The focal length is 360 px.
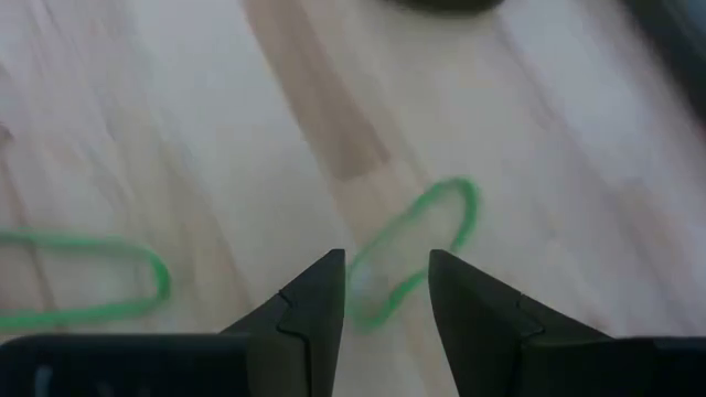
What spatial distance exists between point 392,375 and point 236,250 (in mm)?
71

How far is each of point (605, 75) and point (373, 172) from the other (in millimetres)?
154

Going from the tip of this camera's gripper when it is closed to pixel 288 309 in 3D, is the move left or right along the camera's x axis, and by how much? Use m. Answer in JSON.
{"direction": "left", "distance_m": 0.023}

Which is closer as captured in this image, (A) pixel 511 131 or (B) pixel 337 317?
(B) pixel 337 317

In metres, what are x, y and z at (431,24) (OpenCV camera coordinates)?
(0.039, -0.089, 0.179)

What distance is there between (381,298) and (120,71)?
131 millimetres

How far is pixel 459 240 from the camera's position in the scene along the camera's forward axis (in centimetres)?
14.9

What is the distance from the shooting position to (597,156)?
18.1 cm

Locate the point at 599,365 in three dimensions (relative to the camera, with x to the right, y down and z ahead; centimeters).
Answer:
(3.0, 2.0, 4.3)

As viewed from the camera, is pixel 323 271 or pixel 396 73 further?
pixel 396 73

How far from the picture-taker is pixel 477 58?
180 millimetres

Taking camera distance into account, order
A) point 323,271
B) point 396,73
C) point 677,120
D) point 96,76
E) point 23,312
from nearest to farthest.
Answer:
point 323,271 → point 23,312 → point 96,76 → point 396,73 → point 677,120

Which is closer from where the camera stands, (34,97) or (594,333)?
(594,333)

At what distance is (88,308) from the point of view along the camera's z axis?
4.40 inches

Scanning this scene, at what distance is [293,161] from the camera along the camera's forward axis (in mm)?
142

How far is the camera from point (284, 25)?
0.158m

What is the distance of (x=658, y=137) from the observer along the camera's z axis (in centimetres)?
19.6

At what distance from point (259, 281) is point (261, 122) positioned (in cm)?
6.2

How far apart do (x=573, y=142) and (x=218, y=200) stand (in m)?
0.170

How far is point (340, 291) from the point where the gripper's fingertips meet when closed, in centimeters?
2.5

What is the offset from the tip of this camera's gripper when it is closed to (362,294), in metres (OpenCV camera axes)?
(-0.008, 0.016, 0.024)

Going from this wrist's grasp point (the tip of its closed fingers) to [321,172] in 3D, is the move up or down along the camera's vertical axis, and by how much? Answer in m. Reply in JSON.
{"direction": "up", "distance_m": 0.030}

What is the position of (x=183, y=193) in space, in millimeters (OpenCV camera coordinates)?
(-62, -3, 128)

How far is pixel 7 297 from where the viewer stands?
0.353 feet

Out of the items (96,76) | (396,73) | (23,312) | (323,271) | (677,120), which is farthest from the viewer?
(677,120)

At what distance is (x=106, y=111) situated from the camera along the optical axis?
0.130 metres
